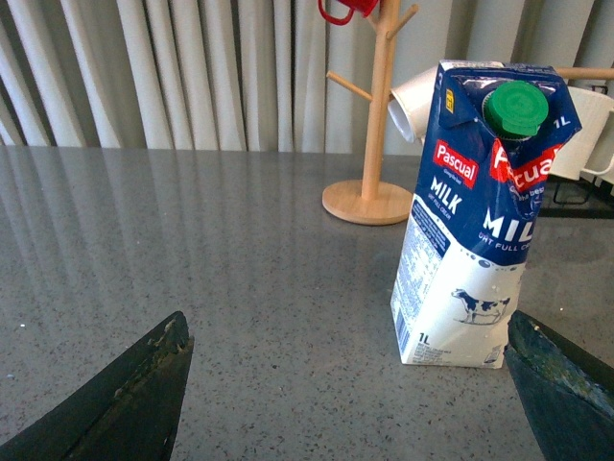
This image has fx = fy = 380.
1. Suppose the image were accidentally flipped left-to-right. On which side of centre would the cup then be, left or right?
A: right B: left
B
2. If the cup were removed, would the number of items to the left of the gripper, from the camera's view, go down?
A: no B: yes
A
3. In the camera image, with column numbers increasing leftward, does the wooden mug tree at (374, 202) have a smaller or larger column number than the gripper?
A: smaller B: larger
A
